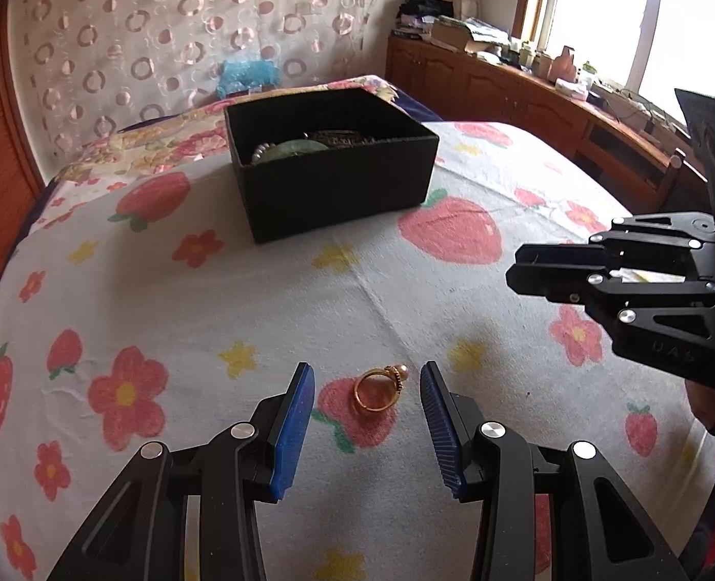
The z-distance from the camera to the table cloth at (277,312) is 158 mm.
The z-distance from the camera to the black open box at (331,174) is 170 mm.
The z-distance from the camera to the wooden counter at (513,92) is 1101 mm.
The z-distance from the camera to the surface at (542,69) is 1115 mm.
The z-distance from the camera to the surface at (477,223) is 216 mm.
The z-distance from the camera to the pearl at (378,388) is 136 mm.
